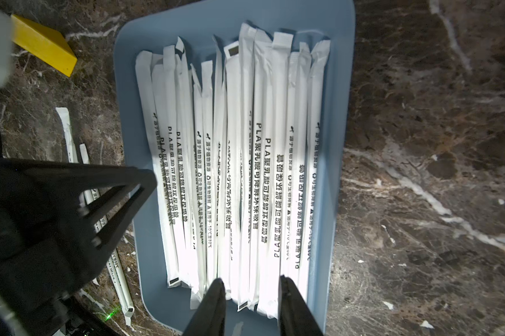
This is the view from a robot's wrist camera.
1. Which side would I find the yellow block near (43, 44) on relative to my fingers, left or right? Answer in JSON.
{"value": "left"}
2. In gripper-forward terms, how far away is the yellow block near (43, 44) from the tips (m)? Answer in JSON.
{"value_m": 0.198}
